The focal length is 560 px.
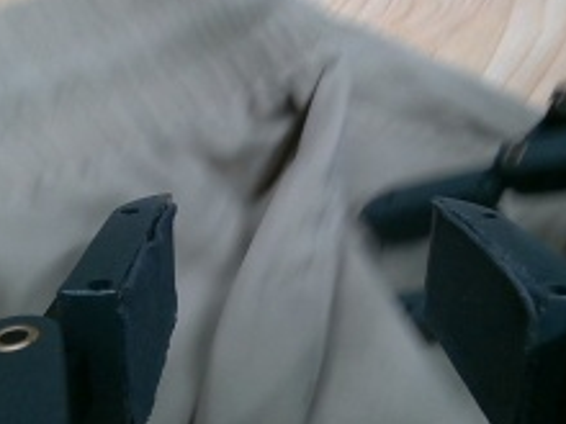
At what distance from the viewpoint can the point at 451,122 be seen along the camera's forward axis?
22.8cm

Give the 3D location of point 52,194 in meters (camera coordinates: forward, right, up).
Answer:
(0.177, -0.075, 0.006)

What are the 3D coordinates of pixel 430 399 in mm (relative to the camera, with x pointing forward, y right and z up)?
(159, 41, -52)

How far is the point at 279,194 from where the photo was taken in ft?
0.623

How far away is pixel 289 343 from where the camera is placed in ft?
0.527

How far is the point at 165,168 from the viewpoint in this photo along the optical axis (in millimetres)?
191

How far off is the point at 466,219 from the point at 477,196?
0.272ft

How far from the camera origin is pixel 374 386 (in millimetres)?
159

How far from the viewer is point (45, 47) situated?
20.1 cm

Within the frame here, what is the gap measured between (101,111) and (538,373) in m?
0.167

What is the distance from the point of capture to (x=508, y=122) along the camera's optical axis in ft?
0.750

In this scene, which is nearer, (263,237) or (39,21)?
(263,237)

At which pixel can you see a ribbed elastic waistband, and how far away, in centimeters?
[91, 42], 20.7 centimeters

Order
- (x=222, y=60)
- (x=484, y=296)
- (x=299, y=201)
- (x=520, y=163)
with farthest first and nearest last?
(x=222, y=60) > (x=299, y=201) > (x=520, y=163) > (x=484, y=296)

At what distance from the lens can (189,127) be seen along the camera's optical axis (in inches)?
7.92

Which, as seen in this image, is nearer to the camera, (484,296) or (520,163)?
(484,296)

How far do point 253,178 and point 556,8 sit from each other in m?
0.199

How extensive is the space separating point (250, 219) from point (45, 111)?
8.1 cm
